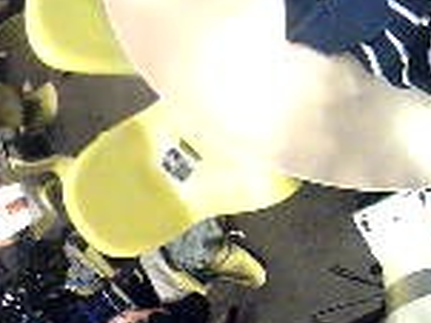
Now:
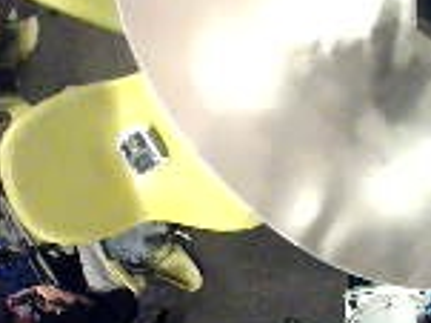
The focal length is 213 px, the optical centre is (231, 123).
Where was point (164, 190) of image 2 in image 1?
[206, 189]
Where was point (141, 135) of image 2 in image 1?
[175, 150]
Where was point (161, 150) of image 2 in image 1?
[194, 156]
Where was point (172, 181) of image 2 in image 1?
[210, 178]
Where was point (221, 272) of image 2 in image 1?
[280, 261]
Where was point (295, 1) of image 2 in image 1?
[230, 27]
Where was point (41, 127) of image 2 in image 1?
[91, 166]
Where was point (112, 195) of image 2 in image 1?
[165, 206]
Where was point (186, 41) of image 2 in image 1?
[181, 69]
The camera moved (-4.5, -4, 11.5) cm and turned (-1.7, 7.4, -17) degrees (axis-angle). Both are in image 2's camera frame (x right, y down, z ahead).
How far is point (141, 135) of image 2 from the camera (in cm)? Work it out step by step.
Match in image 1: (175, 150)
Lens distortion: too large to triangulate
Estimated depth ≈ 61.6 cm
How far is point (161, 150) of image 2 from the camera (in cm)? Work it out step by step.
Match in image 1: (194, 156)
Lens distortion: small
Corrected for the turn = (194, 156) rotated by (1.7, -7.4, 17) degrees = (158, 134)
Shift in y = 134 - 150 = -16 px
Pixels from centre = 134 - 123 = 11 px
Depth = (focal length · move down - pixels from centre · move ahead) / shift = (213 · (-4) - 11 · 11.5) / (-16) = (-852 - 126.5) / (-16) = -978.5 / (-16) = 61.2 cm
